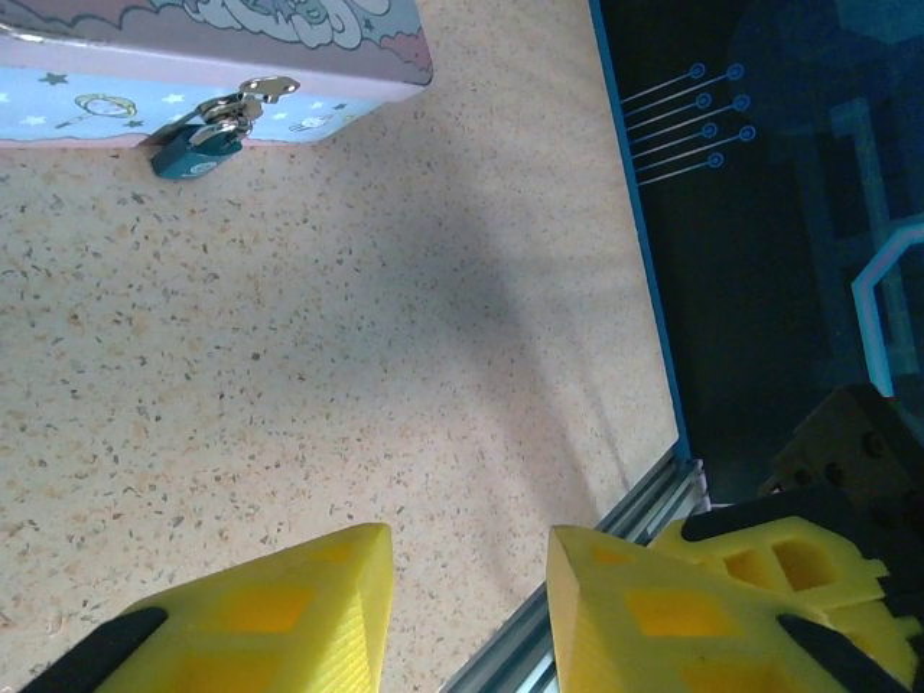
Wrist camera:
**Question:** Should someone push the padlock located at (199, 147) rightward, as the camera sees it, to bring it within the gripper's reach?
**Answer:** yes

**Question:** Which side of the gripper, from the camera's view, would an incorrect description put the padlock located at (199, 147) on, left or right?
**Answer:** right

